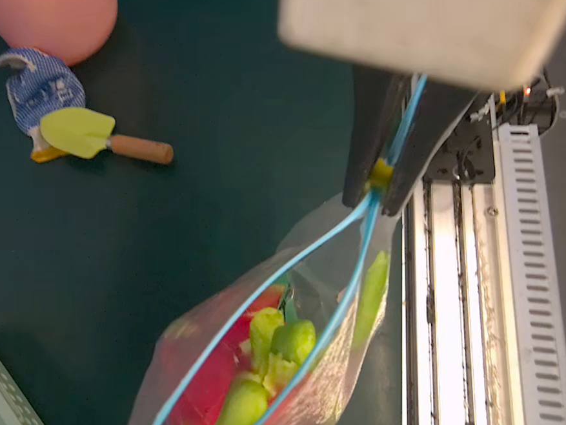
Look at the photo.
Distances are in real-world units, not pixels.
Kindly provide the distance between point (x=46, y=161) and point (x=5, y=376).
I get 0.248 m.
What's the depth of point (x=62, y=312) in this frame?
Point (x=62, y=312) sits about 0.453 m away.
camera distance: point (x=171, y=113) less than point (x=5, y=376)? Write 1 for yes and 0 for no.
0
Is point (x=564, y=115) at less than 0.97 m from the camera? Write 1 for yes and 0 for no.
1
